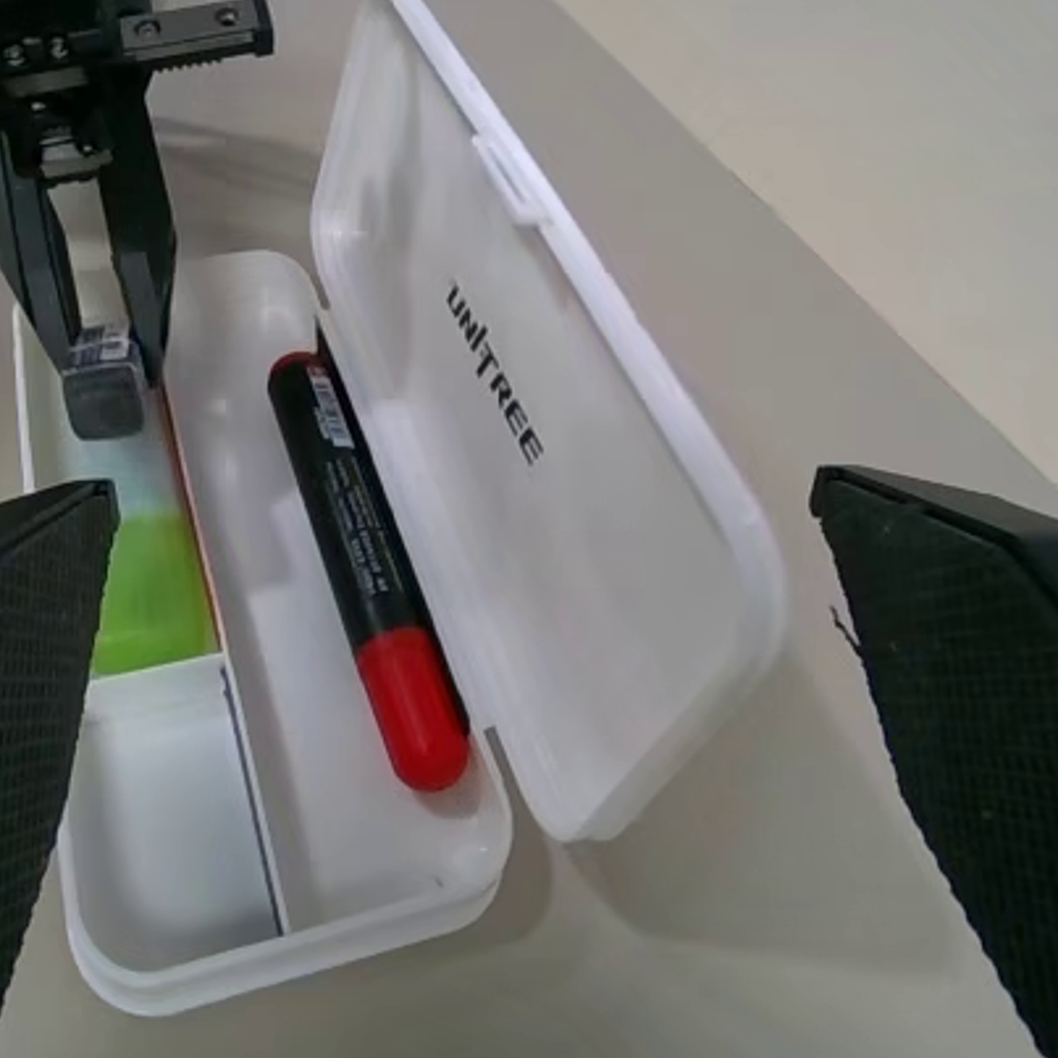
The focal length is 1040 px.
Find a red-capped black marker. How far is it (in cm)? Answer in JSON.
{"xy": [402, 670], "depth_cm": 21.8}
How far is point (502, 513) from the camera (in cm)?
21.5
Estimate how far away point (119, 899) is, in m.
0.194
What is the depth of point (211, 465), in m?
0.266
